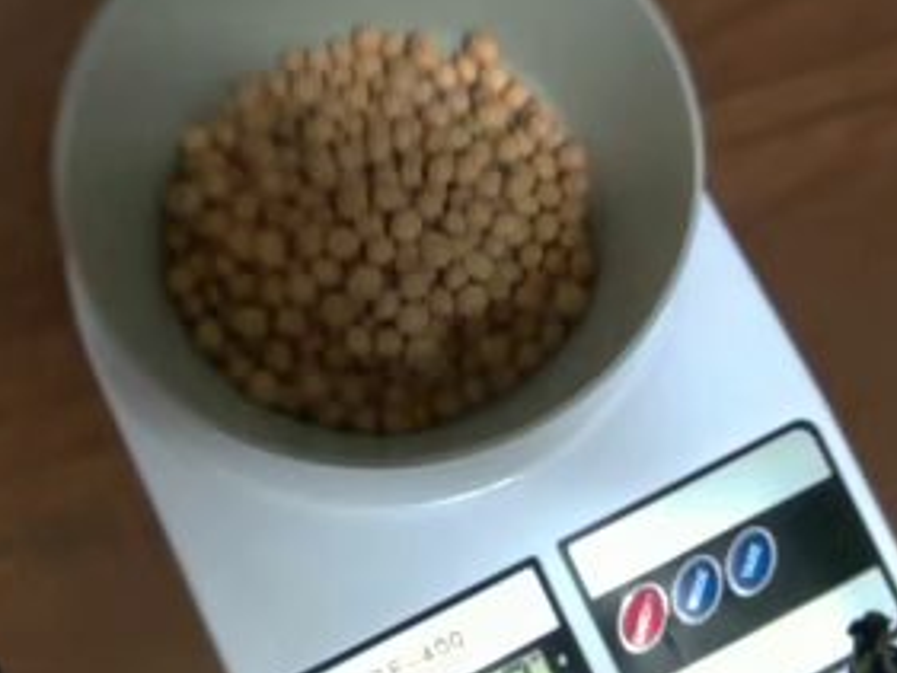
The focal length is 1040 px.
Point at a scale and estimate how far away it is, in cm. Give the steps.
Location: (758, 387)
Edges: (207, 630), (792, 350)
Apparent span = sqrt((792 - 207)**2 + (630 - 350)**2) = 649 px
Physical span ~ 15.1 cm
Distance from the camera = focal length * physical span / apparent span = 1040 * 15.1 / 649 = 24.2 cm
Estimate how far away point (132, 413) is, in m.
0.238
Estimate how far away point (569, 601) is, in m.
0.237
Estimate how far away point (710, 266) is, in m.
0.252
